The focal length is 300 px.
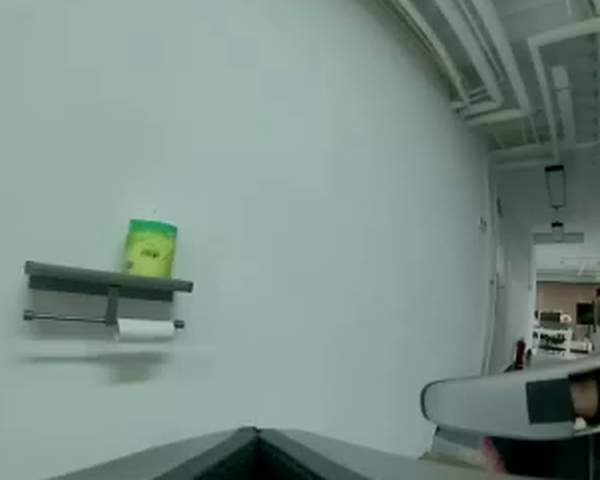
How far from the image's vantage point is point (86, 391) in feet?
1.38

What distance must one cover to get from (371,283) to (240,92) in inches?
28.75

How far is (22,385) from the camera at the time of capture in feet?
1.14

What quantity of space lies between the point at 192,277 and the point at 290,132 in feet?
1.61

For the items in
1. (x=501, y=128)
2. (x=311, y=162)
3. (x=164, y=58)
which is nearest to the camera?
(x=164, y=58)

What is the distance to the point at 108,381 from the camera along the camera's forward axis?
1.488 feet

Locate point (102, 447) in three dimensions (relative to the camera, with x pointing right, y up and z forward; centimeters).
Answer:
(-37.7, -39.5, 41.7)

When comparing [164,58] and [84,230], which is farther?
[164,58]

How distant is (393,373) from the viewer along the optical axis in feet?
3.67

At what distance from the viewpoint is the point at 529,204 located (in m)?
2.75

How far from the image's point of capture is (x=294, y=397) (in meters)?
0.76

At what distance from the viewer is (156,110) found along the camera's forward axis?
58.1 centimetres

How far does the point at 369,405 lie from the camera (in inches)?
39.33

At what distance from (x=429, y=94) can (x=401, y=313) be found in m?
1.28

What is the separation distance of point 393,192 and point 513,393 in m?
1.17

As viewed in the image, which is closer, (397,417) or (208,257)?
(208,257)

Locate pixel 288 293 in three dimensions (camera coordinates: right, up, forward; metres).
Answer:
(-0.030, -0.140, 0.777)

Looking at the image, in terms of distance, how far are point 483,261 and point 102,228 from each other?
92.78 inches

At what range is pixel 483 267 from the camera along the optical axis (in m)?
2.09

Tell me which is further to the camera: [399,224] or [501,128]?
[501,128]

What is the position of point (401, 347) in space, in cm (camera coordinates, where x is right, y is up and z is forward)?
(42.9, -43.2, 117.4)

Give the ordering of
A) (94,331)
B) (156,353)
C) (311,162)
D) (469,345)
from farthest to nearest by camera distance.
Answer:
(469,345) → (311,162) → (156,353) → (94,331)

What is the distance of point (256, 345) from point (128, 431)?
0.35m
